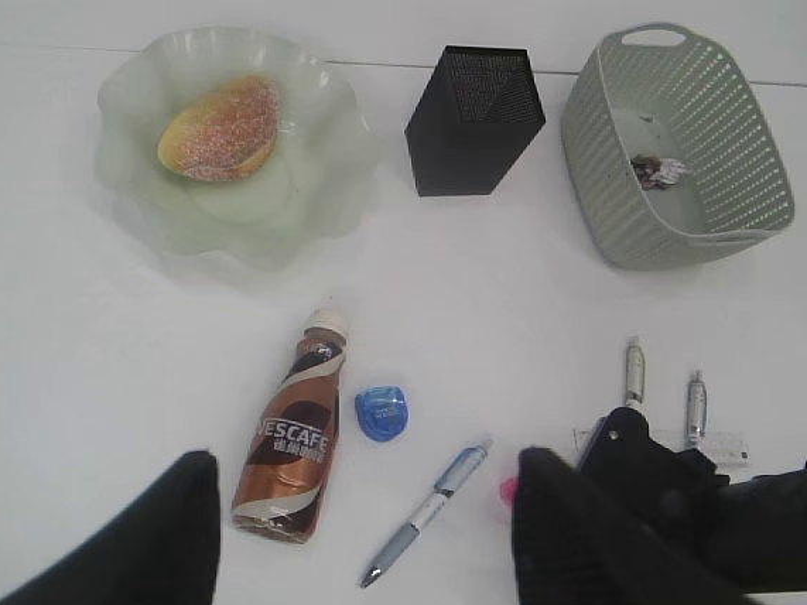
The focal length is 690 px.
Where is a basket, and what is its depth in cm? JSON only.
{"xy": [680, 99], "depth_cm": 69.1}
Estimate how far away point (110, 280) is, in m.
0.531
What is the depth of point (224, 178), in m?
0.555
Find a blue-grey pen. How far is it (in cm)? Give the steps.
Location: (472, 455)
Edges: (360, 585), (485, 441)
Apparent size = √((485 − 360)² + (585 − 441)²) = 191 px
Real size ≈ 14.5 cm
Depth = focal length × real size ÷ apparent size = 690 × 14.5 ÷ 191 = 52.4 cm
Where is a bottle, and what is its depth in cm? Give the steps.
Location: (277, 501)
Edges: (263, 414), (336, 433)
Apparent size = √((336 − 263)² + (433 − 414)²) = 75 px
Real size ≈ 5.1 cm
Depth = focal length × real size ÷ apparent size = 690 × 5.1 ÷ 75 = 46.9 cm
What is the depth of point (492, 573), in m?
0.514
